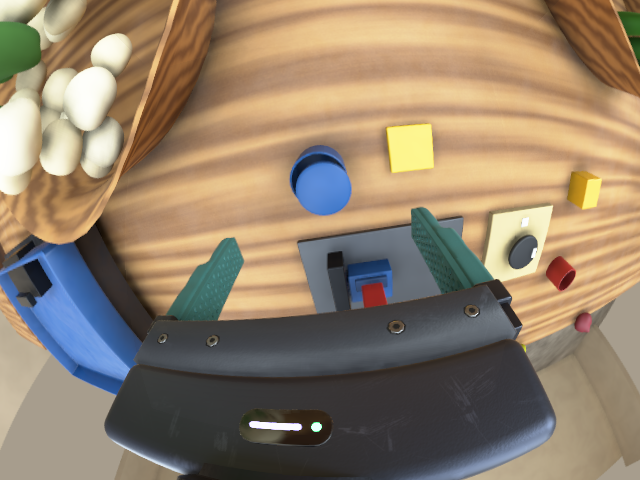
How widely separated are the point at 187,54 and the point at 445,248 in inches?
9.59

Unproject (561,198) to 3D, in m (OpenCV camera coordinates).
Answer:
(0.391, -0.067, 0.263)

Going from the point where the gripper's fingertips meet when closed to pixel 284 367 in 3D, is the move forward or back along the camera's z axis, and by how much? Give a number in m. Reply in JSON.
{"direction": "back", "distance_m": 0.100}

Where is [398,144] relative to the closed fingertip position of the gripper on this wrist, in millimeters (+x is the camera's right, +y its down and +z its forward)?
(83, -100, 92)

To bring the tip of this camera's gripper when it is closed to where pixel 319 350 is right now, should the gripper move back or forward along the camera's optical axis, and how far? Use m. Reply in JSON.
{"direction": "back", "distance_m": 0.097}

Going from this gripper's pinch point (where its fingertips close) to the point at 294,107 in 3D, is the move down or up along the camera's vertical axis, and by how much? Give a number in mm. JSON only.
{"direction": "up", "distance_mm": 137}

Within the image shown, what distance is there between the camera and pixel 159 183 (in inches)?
10.99

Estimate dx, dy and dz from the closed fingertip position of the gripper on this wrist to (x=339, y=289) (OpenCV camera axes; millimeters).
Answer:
(23, 63, 148)

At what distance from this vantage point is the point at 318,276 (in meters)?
0.34

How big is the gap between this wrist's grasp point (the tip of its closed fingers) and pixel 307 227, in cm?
15.6

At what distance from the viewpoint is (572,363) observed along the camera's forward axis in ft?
6.46

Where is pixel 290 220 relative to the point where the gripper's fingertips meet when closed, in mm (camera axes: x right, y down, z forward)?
(-38, -22, 150)

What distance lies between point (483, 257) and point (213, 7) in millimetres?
469

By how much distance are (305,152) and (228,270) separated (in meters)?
0.15

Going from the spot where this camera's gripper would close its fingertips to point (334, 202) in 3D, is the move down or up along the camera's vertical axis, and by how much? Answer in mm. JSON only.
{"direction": "up", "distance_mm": 33}

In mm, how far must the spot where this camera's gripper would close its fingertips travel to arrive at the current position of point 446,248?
76

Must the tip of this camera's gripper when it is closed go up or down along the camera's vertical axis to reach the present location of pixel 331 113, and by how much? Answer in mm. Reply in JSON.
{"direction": "up", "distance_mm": 131}

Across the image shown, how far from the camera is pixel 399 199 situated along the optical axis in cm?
28.4

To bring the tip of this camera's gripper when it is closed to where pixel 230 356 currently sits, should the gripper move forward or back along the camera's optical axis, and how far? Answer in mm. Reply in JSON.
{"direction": "back", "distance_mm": 96}

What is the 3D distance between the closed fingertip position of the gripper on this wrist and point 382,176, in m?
0.15
